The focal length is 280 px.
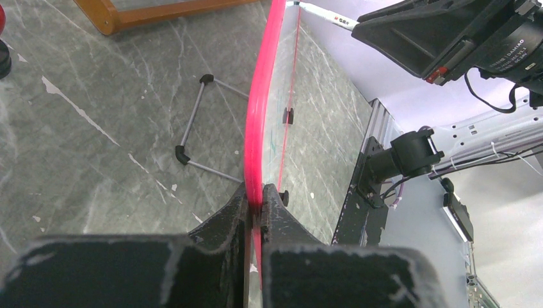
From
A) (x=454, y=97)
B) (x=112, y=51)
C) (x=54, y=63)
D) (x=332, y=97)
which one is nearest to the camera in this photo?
(x=54, y=63)

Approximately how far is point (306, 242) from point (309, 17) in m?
0.81

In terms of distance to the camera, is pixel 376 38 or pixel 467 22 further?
pixel 376 38

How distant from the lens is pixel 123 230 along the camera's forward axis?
0.920 feet

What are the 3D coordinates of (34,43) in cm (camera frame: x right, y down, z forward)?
(-25.2, -11.9, 29.1)

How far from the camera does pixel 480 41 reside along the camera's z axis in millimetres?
228

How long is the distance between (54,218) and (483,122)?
66.3 centimetres

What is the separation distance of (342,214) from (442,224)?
0.48 meters

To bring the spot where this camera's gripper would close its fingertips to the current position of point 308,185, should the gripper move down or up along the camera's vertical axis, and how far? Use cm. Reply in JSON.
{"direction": "down", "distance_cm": 3.5}

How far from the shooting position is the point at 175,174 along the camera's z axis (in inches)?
13.32

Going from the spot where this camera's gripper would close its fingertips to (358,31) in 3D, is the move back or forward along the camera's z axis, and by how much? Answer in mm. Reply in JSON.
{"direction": "forward", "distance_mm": 121}

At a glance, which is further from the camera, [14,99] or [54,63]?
[54,63]

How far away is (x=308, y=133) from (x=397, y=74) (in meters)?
0.40

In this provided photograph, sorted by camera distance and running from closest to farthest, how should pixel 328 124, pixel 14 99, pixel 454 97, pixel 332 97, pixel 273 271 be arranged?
pixel 273 271
pixel 14 99
pixel 328 124
pixel 332 97
pixel 454 97

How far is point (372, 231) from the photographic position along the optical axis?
1.817 ft

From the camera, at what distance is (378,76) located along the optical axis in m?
0.80

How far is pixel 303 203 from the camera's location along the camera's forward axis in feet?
1.52

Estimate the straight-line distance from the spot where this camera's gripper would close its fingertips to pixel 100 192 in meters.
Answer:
0.21

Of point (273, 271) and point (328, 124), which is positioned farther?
point (328, 124)

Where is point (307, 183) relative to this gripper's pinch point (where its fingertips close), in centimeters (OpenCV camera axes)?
(7.0, 3.1, 34.0)

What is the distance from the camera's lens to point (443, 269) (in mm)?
700

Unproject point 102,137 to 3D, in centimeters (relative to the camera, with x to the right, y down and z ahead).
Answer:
(-18.4, -2.0, 29.9)

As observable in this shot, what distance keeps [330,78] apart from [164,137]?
1.577ft

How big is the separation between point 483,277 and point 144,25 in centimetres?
120.3

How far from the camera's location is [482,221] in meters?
0.95

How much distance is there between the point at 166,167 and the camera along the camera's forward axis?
0.33 m

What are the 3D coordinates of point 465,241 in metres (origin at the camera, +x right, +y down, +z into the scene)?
(0.621, 0.273, 0.872)
